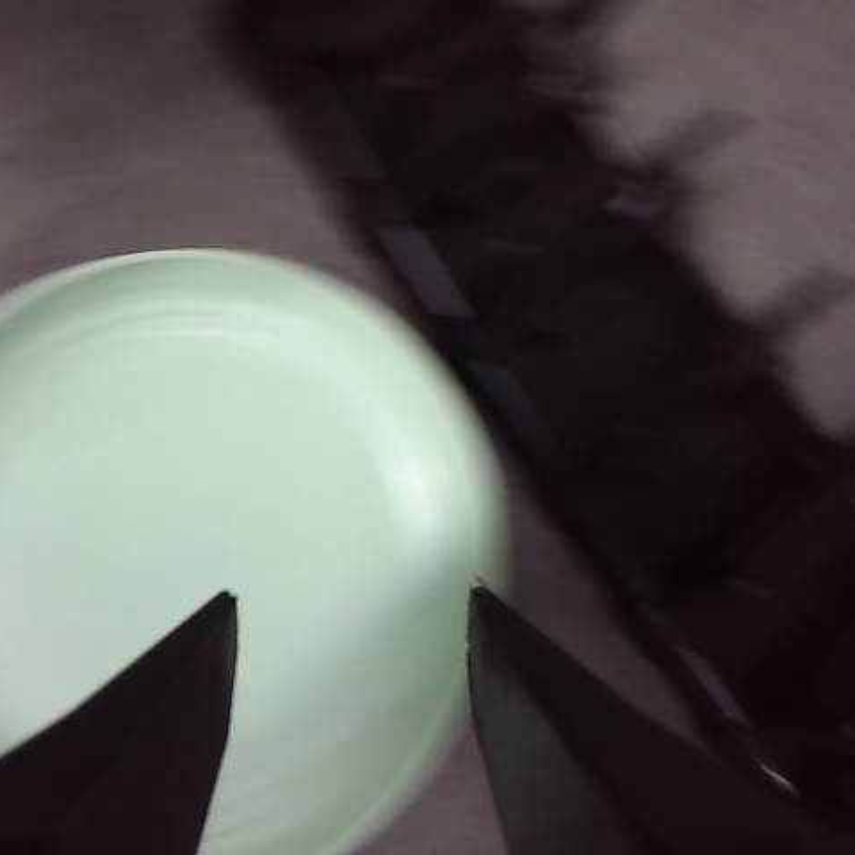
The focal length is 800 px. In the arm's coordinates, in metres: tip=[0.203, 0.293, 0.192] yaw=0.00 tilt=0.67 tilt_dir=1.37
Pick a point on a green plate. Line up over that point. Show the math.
Green plate: at (152, 431)
Going straight down, the gripper lands at: (273, 637)
Error right in the image ~ -0.046 m
Error up in the image ~ 0.070 m
Image right, in the arm's axes = (cos(yaw), sin(yaw)) = (cos(0.00), sin(0.00)) = (1.000, 0.000)
Image up, in the arm's axes = (-sin(yaw), cos(yaw)) = (0.000, 1.000)
Move = error right * image right + error up * image up = -0.046 * (1.000, 0.000) + 0.070 * (0.000, 1.000) = (-0.046, 0.070) m
New position = tip + move = (0.203, 0.293) + (-0.046, 0.070) = (0.157, 0.363) m
Distance to move = sqrt((-0.046)**2 + 0.070**2) = 0.084 m
Lined up to begin with (within 0.02 m)? 0.084 >= 0.02, so no
